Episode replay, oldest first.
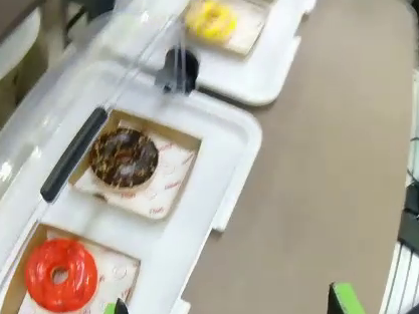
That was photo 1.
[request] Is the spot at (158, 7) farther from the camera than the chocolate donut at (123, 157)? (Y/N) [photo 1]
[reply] N
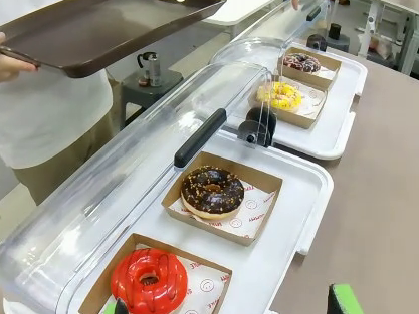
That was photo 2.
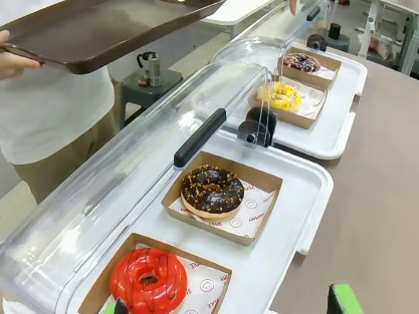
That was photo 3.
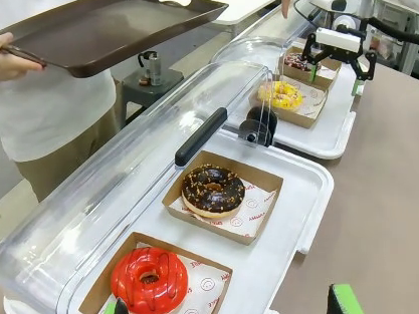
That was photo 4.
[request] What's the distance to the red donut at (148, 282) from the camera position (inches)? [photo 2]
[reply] 16.2 inches
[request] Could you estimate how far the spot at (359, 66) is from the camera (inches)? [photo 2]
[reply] 35.2 inches
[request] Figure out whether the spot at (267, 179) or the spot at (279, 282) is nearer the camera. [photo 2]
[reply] The spot at (279, 282)
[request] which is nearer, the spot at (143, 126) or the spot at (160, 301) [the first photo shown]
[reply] The spot at (160, 301)
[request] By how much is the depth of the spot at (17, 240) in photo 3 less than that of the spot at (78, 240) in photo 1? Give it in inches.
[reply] 5.2 inches
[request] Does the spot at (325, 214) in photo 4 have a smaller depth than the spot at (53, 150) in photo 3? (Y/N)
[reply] Y
